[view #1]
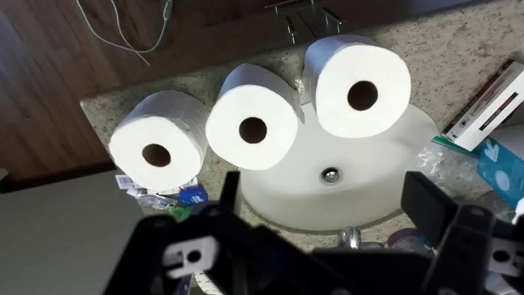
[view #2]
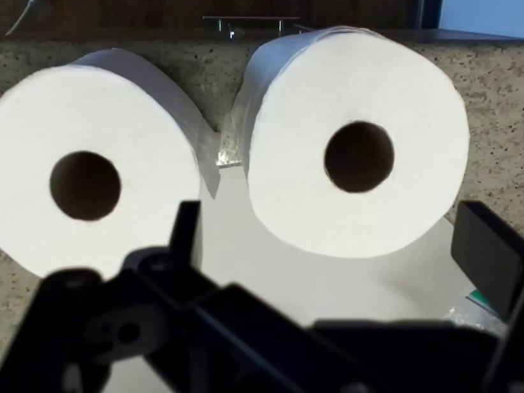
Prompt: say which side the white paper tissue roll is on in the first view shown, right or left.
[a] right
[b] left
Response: b

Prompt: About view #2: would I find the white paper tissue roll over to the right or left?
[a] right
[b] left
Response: a

